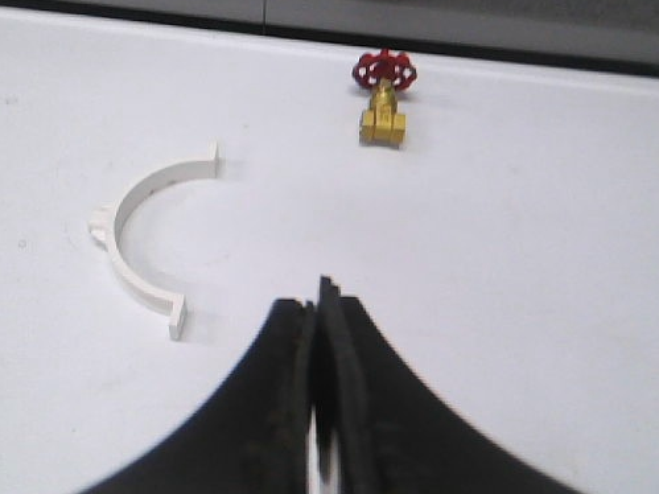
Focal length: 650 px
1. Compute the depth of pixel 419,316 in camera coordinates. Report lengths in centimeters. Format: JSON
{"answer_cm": 42.0}
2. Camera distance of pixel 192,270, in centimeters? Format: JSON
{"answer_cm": 42.3}
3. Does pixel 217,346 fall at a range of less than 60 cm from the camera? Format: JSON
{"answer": true}
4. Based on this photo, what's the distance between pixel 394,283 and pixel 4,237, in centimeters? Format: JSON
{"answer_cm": 25.7}
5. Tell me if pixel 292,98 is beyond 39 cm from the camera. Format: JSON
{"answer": true}
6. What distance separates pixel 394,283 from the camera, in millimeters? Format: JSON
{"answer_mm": 433}
